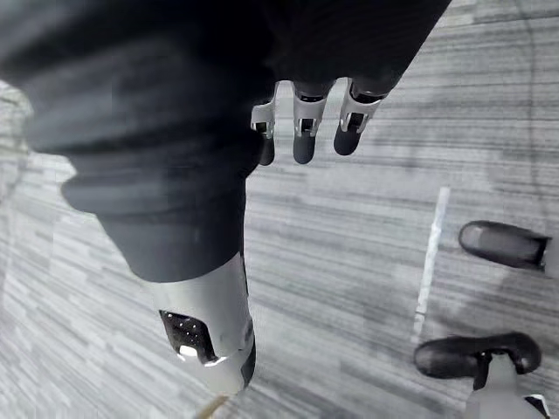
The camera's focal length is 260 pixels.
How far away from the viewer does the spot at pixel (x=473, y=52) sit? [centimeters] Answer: 50.5
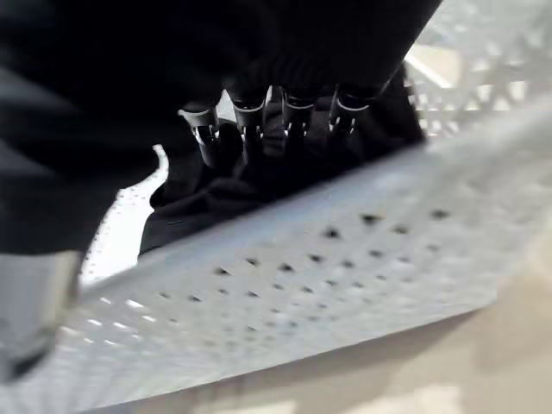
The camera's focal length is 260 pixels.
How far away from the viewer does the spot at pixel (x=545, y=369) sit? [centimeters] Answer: 11.7
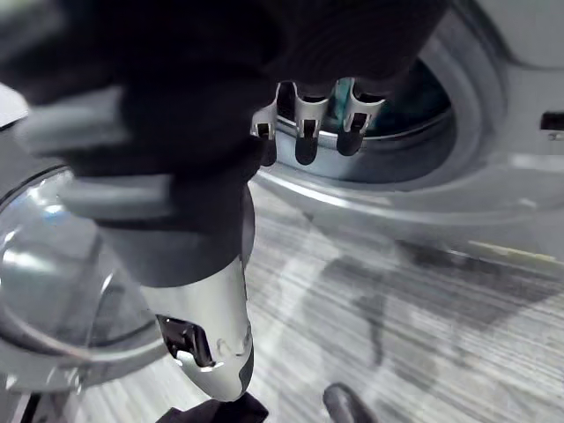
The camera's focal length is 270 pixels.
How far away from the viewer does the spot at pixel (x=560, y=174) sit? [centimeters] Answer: 13.2
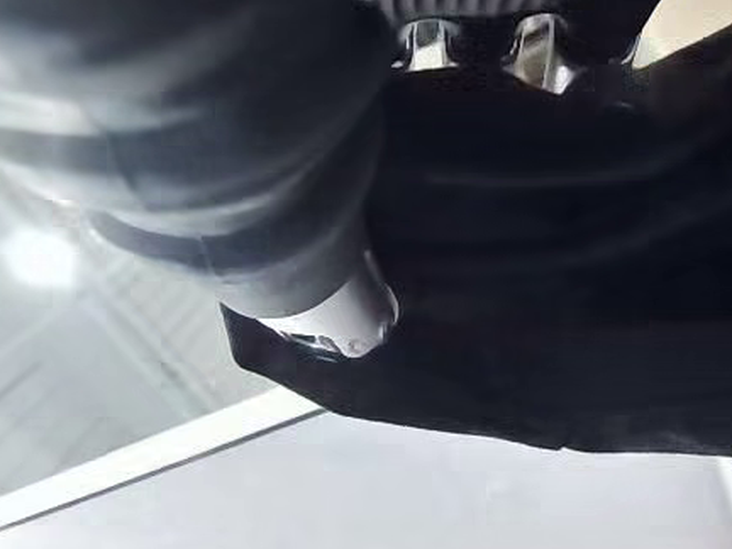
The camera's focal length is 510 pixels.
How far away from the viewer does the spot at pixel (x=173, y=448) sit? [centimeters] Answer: 68.4
